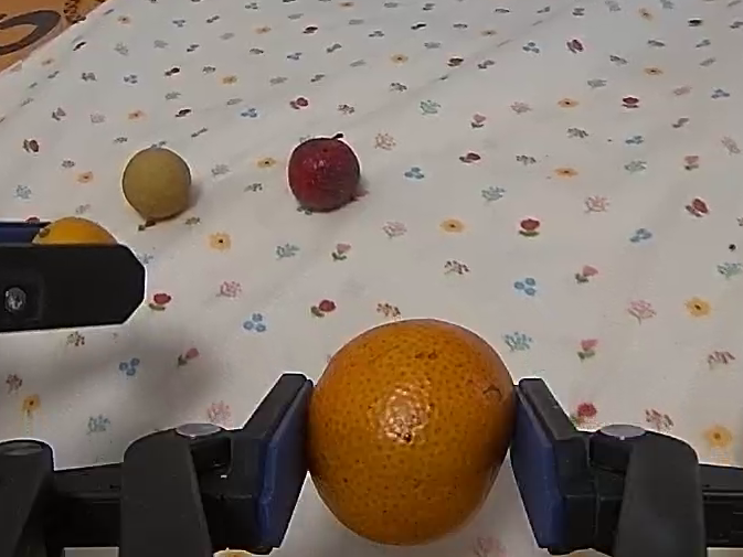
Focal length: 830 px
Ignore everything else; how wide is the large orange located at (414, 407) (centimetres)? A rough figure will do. 3 cm
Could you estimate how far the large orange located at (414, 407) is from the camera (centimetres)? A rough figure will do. 12 cm
